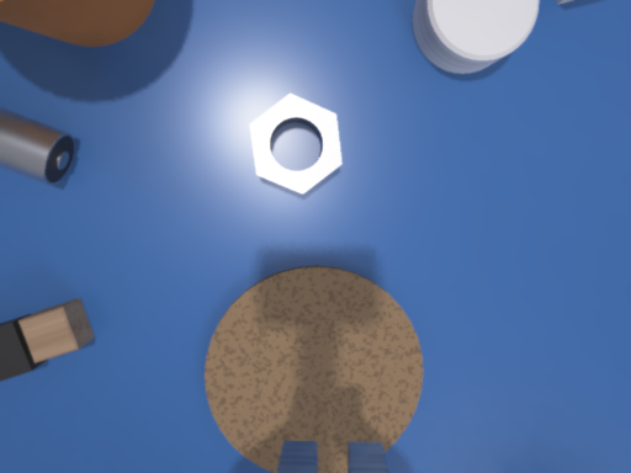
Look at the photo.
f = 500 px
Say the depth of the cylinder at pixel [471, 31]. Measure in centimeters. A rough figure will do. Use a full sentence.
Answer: The cylinder at pixel [471, 31] has a depth from the camera of 18 cm.
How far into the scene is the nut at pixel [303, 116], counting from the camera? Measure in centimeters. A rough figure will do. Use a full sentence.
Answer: The camera sees the nut at pixel [303, 116] at a depth of 18 cm.
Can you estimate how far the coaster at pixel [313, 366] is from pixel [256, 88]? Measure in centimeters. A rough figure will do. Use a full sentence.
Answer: The straight-line distance between pixel [256, 88] and the coaster at pixel [313, 366] is 12 cm.
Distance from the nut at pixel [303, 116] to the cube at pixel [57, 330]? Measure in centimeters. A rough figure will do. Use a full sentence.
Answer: Between the cube at pixel [57, 330] and the nut at pixel [303, 116], the distance is 12 cm.
